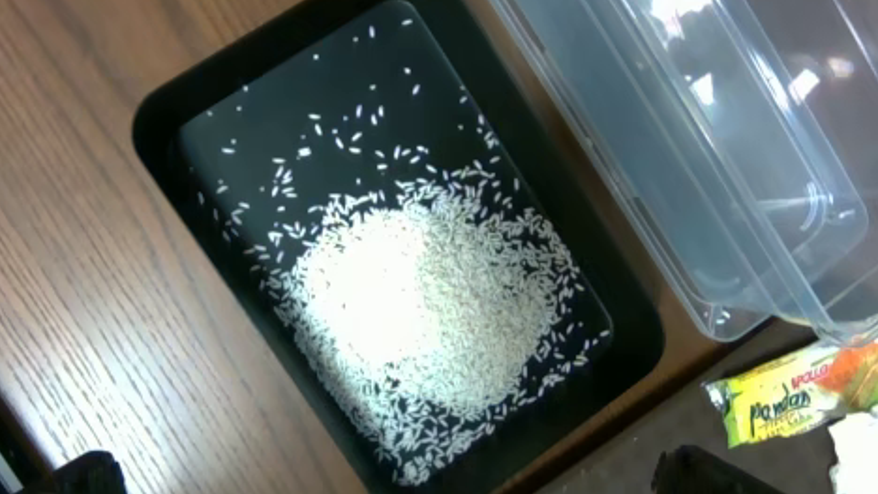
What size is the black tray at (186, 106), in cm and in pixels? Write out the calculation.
True size ≈ 28.9 cm
Opposite edges: (266, 25), (542, 453)
Size in the image = √((542 - 266)² + (453 - 25)²) = 509 px
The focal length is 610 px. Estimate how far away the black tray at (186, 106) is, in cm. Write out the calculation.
Distance from the camera = focal length · true size / size in the image = 610 · 28.9 / 509 = 34.6 cm
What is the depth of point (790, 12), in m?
0.351
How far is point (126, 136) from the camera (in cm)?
33.3
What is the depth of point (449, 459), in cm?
35.9
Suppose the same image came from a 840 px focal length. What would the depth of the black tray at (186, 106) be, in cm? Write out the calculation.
Distance from the camera = focal length · true size / size in the image = 840 · 28.9 / 509 = 47.7 cm
